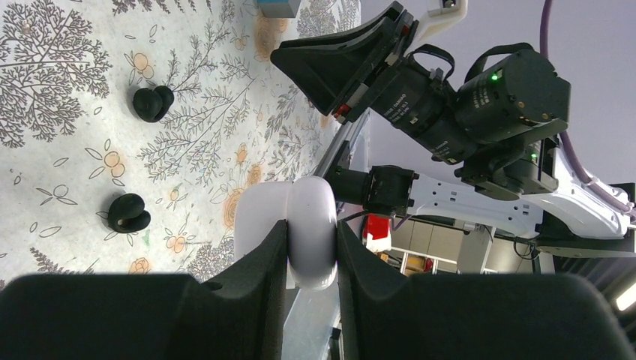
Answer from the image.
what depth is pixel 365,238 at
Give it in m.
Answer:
Around 1.067 meters.
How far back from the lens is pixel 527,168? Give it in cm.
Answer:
Around 30.4 centimeters.
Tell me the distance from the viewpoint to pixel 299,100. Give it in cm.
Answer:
Roughly 42.1 centimeters from the viewpoint.
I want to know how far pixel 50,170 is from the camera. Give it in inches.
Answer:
About 6.2 inches from the camera.
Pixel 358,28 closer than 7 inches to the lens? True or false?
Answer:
False.
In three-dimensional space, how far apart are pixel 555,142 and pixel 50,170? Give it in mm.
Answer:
I'd say 411 millimeters.
